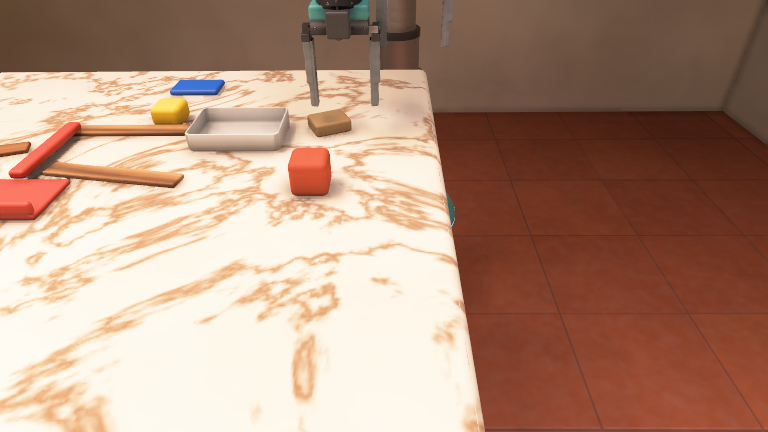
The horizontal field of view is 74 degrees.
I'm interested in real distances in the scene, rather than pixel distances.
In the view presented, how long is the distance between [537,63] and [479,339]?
1.827 metres

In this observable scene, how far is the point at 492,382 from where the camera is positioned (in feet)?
4.817

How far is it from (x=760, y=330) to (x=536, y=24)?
180.1 centimetres

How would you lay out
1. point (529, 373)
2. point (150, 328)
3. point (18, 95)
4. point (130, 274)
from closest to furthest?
point (150, 328), point (130, 274), point (18, 95), point (529, 373)

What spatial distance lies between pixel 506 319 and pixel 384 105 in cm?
101.3

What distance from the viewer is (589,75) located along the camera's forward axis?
2.866 meters

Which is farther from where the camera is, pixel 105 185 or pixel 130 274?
pixel 105 185

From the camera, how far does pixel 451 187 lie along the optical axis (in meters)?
2.329

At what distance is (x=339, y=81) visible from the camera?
1002mm

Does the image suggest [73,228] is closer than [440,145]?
Yes

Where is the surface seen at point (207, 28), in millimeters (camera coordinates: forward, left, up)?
(2739, 947, 1006)

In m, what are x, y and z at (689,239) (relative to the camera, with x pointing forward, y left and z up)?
(1.999, -1.196, -0.092)

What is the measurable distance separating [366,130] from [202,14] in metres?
2.290

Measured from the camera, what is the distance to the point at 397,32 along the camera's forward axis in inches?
48.42

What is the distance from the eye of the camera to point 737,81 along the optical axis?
2850 millimetres

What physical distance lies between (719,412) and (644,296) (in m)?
0.445

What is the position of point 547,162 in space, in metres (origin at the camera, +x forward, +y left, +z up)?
(2.508, -0.803, 0.263)

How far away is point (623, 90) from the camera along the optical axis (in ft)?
9.563

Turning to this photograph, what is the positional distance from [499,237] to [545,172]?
1.936 ft

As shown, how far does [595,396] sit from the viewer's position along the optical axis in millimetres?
1427

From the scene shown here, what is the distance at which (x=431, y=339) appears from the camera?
0.467 metres

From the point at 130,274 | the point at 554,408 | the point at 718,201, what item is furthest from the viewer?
the point at 718,201

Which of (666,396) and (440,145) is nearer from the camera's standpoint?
(666,396)
